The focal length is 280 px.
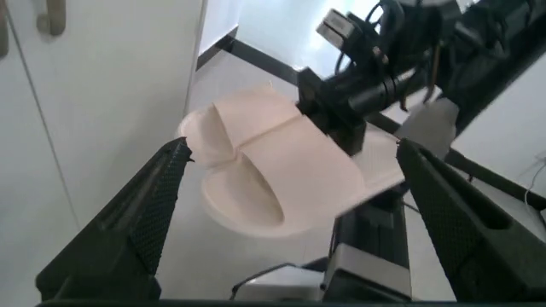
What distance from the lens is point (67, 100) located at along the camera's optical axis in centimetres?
17.2

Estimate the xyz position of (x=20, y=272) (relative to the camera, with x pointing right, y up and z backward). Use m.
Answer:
(-0.159, -0.073, -0.177)

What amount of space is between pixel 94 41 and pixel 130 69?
0.175 ft

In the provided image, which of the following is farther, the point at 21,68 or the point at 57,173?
the point at 57,173

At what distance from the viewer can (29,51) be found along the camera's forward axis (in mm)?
138

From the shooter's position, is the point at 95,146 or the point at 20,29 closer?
the point at 20,29

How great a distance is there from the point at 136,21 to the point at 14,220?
6.32 inches

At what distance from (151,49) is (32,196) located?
15.6cm

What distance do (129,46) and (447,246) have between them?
243 mm

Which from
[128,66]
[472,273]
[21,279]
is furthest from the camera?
[128,66]

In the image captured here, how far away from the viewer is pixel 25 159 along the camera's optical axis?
0.154 m

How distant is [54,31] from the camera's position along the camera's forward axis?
14.8 centimetres

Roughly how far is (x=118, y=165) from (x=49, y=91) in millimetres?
111

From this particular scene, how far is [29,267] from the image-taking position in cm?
18.2

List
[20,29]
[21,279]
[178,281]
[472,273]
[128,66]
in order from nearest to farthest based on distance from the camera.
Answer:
[472,273] < [20,29] < [21,279] < [128,66] < [178,281]

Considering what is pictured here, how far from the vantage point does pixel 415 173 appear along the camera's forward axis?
11.0 cm

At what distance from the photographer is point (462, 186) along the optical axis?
8.8 cm

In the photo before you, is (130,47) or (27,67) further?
(130,47)

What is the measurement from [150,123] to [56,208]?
0.134 m

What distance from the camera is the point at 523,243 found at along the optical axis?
0.229 ft

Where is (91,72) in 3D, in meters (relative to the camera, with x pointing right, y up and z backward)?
(-0.120, 0.057, -0.187)

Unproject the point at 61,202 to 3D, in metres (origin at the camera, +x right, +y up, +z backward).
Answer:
(-0.146, -0.031, -0.195)

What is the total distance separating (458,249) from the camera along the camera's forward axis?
8.0 centimetres
